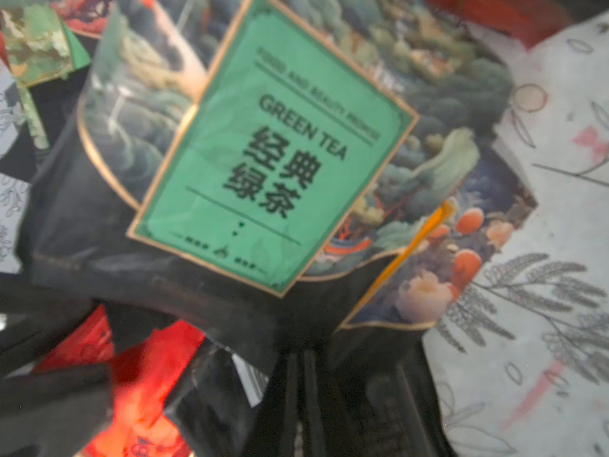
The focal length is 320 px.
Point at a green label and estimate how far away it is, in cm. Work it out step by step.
Location: (295, 132)
Edge pixels: (195, 113), (358, 196)
Span in pixels = √((358 - 195)² + (196 - 113)²) = 183 px
True span ≈ 3.5 cm
Depth = focal length × true span / span in pixels = 320 × 3.5 / 183 = 6.1 cm
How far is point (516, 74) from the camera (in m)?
0.10
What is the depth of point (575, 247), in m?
0.09
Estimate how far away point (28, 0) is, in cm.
10.6
